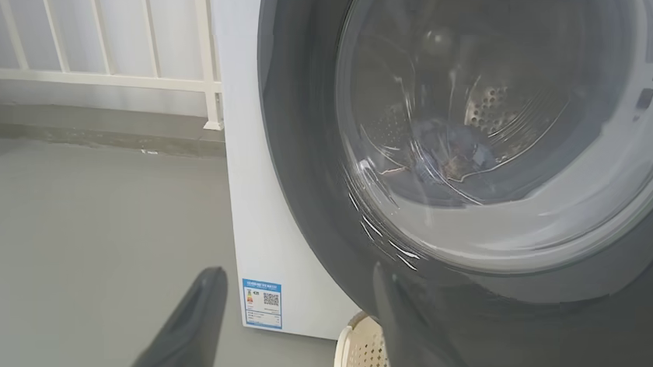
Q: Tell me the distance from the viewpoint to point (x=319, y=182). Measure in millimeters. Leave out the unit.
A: 484
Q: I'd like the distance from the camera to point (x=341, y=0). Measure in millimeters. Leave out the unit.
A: 415
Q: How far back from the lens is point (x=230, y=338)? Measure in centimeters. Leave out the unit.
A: 66.4
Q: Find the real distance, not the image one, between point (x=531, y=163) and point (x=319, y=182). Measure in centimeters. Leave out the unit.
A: 27.0
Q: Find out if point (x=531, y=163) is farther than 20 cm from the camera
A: Yes
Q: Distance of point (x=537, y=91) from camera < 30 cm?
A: No
